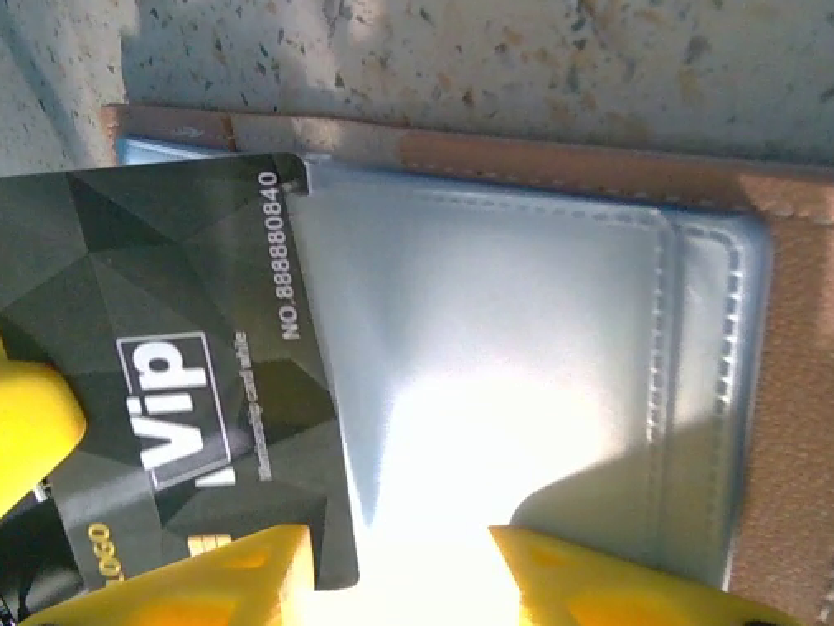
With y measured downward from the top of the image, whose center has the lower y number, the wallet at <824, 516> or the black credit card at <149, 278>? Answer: The black credit card.
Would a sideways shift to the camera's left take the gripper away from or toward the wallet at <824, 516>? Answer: Away from.
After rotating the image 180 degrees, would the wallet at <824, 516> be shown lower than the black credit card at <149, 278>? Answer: No.
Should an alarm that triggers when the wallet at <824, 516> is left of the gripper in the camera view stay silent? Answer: Yes.
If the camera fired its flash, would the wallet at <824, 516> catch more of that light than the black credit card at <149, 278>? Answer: Yes.
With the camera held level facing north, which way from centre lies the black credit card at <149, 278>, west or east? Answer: West.
